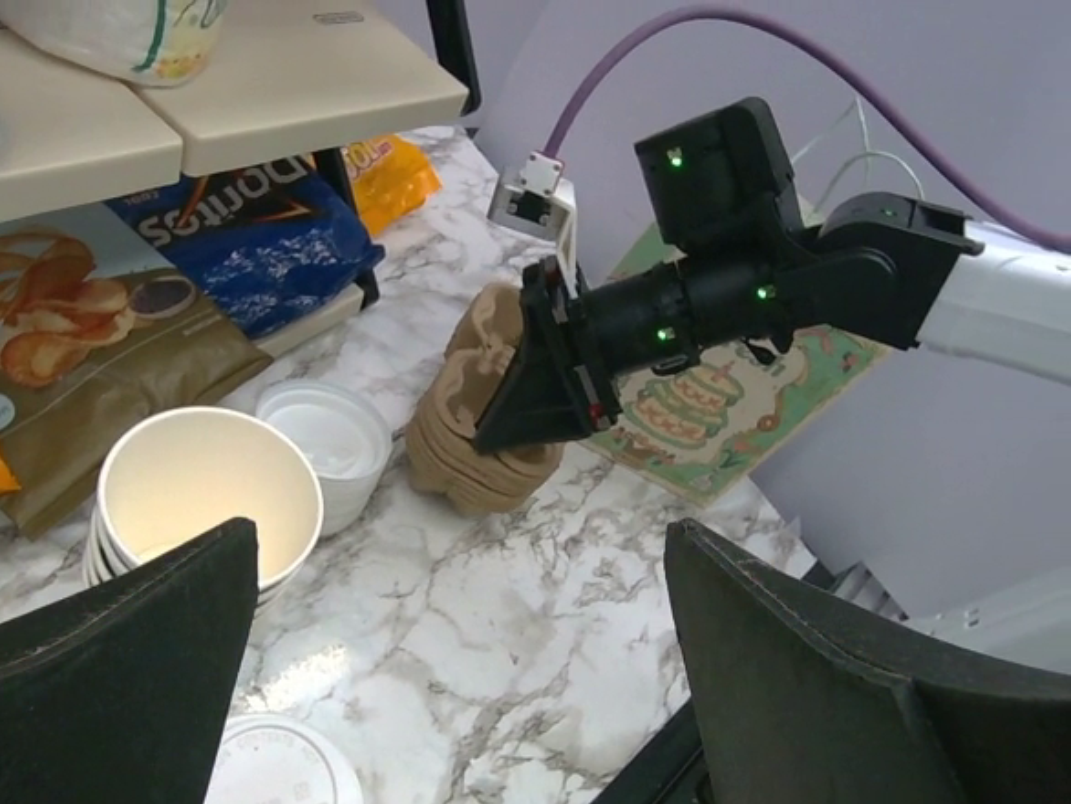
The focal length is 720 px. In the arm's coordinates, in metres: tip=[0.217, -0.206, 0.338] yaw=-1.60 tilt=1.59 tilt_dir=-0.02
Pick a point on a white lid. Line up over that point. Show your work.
White lid: at (286, 803)
Going straight down, the gripper lands at: (239, 791)
Error right in the picture ≈ 0.020 m
Error up in the picture ≈ -0.001 m
Picture right, in the arm's axes = (cos(yaw), sin(yaw)) = (cos(-1.60), sin(-1.60)) = (-0.029, -1.000)
Picture up, in the arm's axes = (-sin(yaw), cos(yaw)) = (1.000, -0.029)
Move = error right × picture right + error up × picture up = 0.020 × (-0.029, -1.000) + (-0.001) × (1.000, -0.029) = (-0.002, -0.020) m
Target = tip + move = (0.217, -0.206) + (-0.002, -0.020) = (0.215, -0.226) m
Distance to move = √((-0.002)² + (-0.020)²) = 0.02010 m
Lined up already (within 0.02 m)? 0.02010 ≥ 0.02, so no
